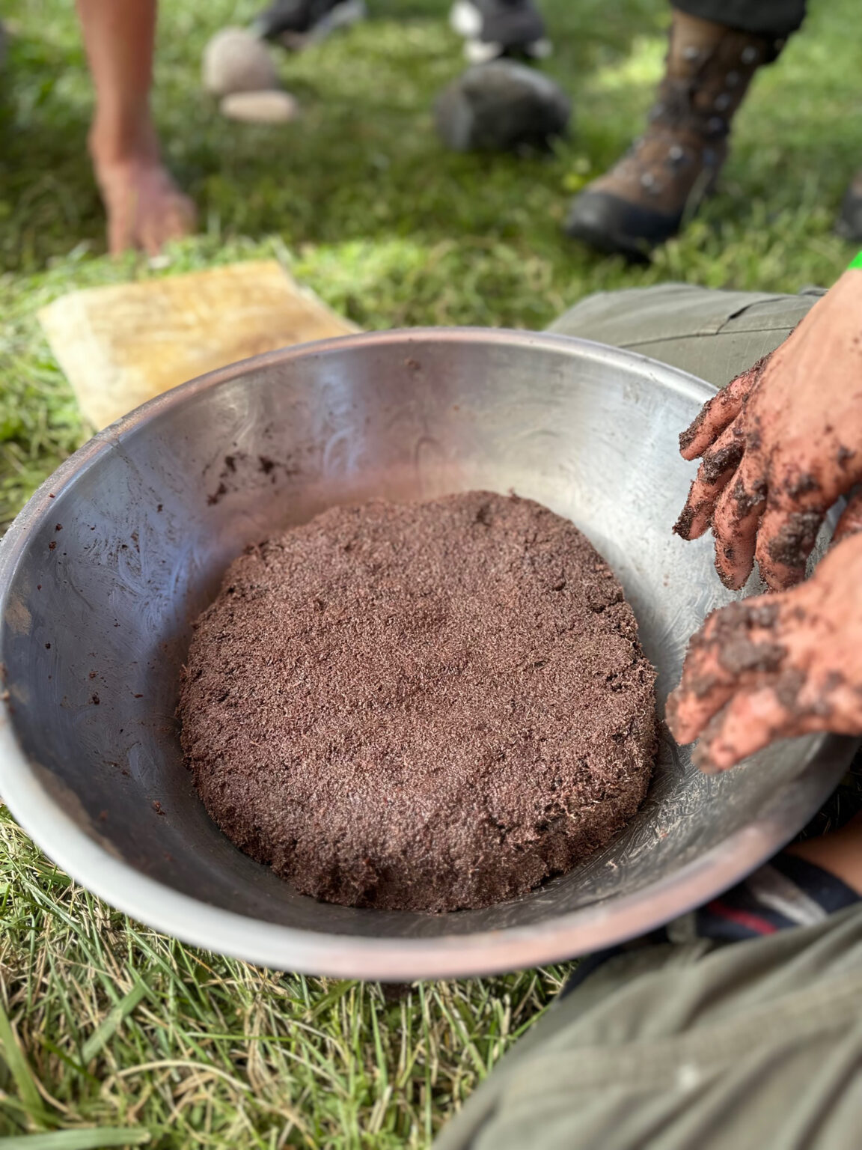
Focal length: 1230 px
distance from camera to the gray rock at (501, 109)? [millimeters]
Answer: Roughly 1386 millimeters.
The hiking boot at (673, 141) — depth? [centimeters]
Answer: Around 119.9 centimeters.
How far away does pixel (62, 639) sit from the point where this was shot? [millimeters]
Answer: Approximately 710 millimeters.
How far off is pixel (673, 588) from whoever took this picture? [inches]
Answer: About 31.5 inches.
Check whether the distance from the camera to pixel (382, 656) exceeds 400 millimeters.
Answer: yes
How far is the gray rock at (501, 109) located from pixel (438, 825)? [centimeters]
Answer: I'd say 97.2 centimeters.
